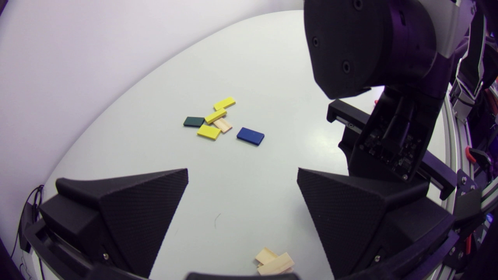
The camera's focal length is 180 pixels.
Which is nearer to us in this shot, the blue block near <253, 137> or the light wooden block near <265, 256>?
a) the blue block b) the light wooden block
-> b
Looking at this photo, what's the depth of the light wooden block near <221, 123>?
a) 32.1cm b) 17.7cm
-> a
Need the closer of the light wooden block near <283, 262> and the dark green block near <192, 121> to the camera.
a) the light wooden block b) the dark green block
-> a
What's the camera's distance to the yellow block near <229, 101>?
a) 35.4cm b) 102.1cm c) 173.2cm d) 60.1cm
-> a
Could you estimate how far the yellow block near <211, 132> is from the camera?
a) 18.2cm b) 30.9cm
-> b
